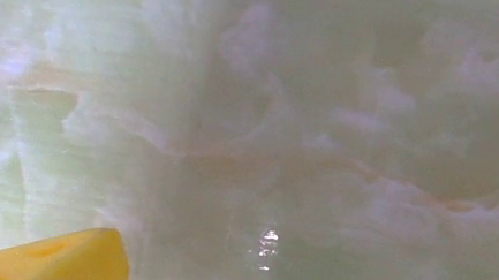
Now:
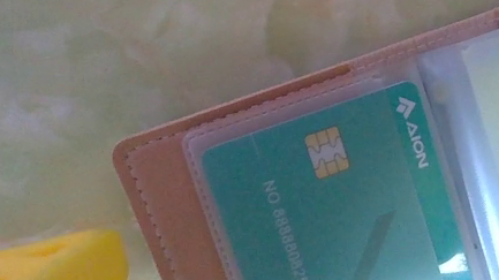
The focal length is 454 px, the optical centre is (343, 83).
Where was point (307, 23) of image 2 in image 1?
out of view
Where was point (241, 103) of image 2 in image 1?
out of view
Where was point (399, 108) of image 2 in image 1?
out of view
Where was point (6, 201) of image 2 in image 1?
[449, 155]
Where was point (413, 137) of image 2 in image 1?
out of view
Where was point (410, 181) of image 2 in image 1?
out of view
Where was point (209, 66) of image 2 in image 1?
out of view
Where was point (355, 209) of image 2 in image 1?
out of view
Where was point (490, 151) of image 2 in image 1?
out of view
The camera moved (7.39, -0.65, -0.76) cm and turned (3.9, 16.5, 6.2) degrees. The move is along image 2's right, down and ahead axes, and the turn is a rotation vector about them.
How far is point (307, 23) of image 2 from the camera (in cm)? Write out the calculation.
Same point in image 1: out of view, so can't triangulate
Estimated depth ≈ 11.5 cm
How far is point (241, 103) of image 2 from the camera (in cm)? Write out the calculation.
Same point in image 1: out of view, so can't triangulate
Estimated depth ≈ 10.7 cm
